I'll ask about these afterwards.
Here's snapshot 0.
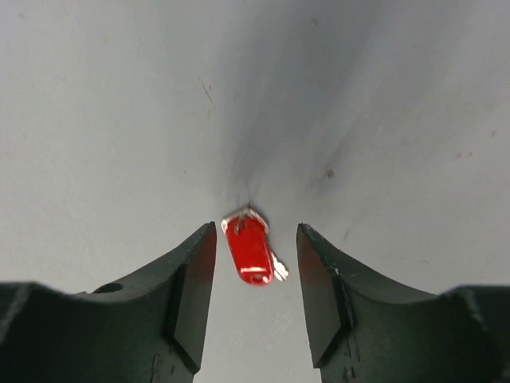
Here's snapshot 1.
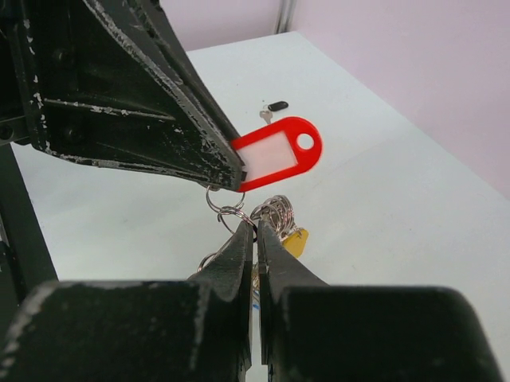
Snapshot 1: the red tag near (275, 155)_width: 2.2cm
